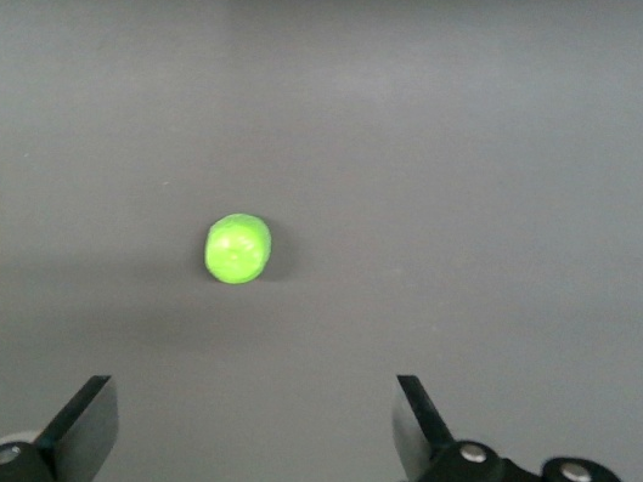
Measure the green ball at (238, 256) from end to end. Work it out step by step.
Real span ≈ 7.7 cm
Edge pixels: (238, 214), (238, 283)
Apparent span = 283 - 214 = 69 px
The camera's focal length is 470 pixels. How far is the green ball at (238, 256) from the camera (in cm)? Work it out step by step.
Depth = focal length * real span / apparent span = 470 * 7.7 / 69 = 52.4 cm
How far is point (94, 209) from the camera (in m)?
0.553
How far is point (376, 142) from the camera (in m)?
0.535
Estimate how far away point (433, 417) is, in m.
0.121
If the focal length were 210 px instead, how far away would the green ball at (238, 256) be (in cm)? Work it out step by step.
Depth = focal length * real span / apparent span = 210 * 7.7 / 69 = 23.4 cm
